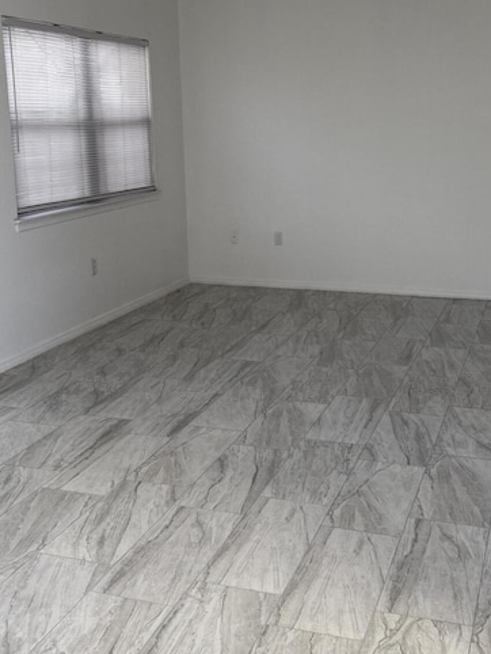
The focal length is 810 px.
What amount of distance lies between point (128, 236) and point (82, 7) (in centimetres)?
158

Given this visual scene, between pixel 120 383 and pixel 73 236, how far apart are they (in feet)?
4.11

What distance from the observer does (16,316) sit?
15.6 ft

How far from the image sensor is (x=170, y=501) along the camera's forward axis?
310 cm

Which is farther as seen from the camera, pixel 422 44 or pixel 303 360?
pixel 422 44

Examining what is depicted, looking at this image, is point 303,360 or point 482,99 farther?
point 482,99

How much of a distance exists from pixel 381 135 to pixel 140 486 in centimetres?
369

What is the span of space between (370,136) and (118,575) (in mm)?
4228

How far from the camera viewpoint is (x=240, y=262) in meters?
6.62

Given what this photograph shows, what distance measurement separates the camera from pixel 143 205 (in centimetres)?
597

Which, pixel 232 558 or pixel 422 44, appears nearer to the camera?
pixel 232 558

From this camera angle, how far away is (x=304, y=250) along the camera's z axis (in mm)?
6392

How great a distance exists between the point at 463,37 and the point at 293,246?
6.71ft

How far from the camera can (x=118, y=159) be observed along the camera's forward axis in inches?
223

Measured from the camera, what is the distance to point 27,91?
468 centimetres

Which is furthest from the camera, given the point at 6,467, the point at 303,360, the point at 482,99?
the point at 482,99

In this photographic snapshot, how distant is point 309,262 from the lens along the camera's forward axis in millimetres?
6400

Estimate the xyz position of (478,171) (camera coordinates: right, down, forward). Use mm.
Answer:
(1712, -1143, 5758)

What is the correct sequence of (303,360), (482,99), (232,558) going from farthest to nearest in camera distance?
(482,99) > (303,360) > (232,558)

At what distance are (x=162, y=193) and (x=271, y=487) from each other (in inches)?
139

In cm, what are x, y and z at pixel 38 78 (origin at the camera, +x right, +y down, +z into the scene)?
(-121, -147, 475)

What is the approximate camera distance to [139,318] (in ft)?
18.7

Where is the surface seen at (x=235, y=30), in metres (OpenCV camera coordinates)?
(-0.08, -2.31, 6.14)
